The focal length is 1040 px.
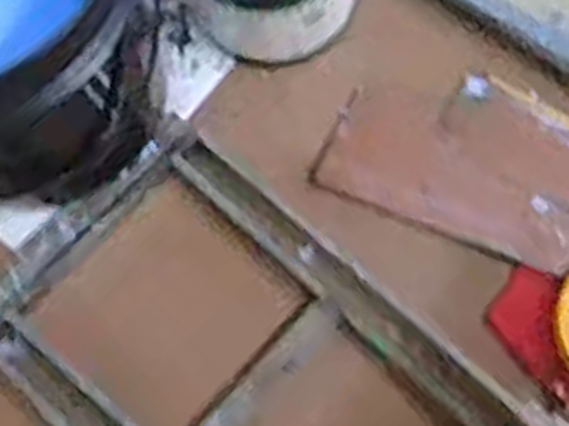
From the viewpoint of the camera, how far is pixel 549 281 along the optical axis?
26.83 inches

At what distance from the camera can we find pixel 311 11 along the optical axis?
69.2 centimetres

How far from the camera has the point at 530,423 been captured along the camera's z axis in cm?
63.8

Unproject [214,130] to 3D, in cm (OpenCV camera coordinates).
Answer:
(-4.7, -5.7, 71.6)

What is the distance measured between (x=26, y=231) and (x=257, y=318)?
0.560ft

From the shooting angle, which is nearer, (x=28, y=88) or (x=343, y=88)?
(x=28, y=88)

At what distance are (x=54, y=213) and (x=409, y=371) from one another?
0.265m

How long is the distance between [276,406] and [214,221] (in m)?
0.131

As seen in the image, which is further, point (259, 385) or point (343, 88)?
point (343, 88)

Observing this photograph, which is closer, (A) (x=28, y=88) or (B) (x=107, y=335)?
(A) (x=28, y=88)

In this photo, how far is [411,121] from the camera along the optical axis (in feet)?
2.393

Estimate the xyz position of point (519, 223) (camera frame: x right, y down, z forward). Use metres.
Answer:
(0.160, 0.007, 0.699)

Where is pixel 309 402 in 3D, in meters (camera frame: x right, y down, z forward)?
(0.016, 0.120, 0.664)

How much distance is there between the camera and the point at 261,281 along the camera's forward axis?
0.693 metres

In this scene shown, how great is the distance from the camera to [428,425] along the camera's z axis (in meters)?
0.649

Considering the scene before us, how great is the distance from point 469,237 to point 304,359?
13.8 cm

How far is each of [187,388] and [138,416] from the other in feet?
0.111

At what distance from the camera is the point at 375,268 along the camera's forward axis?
684 millimetres

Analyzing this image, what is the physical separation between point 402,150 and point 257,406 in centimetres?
20.0

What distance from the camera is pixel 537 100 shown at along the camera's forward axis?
730 mm

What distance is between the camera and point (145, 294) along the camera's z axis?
2.292 feet
